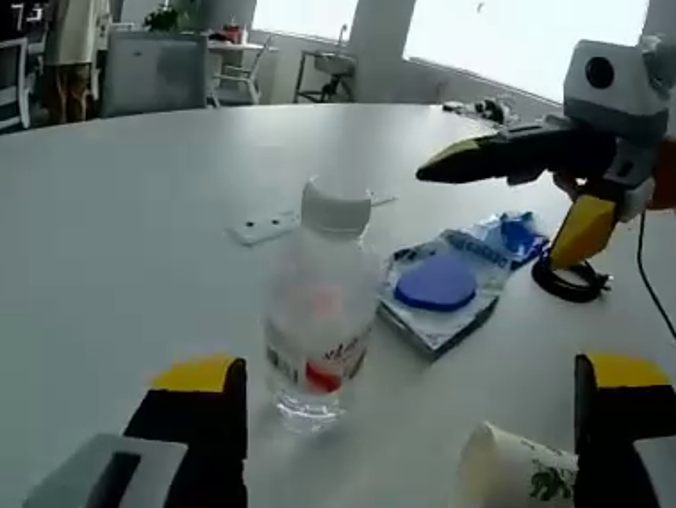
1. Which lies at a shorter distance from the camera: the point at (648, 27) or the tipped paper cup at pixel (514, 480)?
The closer one is the tipped paper cup at pixel (514, 480).
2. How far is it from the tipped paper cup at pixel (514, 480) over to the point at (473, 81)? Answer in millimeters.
The distance is about 2740 millimeters.
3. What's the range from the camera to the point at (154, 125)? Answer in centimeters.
Its depth is about 73.6 centimeters.
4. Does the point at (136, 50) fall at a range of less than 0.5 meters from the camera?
No
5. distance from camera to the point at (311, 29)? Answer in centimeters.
About 334.2 centimeters from the camera.
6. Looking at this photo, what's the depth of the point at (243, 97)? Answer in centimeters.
That's 256.2 centimeters.
